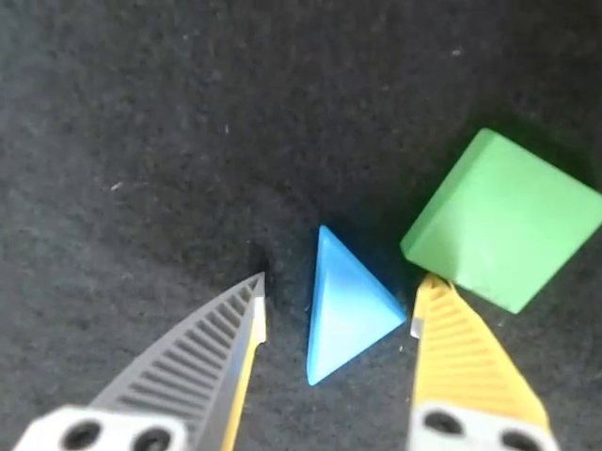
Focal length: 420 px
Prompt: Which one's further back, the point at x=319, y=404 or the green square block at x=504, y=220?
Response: the point at x=319, y=404

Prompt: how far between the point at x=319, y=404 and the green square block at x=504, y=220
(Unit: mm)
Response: 87 mm

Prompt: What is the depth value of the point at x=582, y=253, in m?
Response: 0.125 m

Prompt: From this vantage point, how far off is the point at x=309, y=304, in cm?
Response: 13.7 cm

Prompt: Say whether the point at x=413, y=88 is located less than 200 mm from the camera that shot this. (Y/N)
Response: Y

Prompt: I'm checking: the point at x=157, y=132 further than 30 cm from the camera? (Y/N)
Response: N

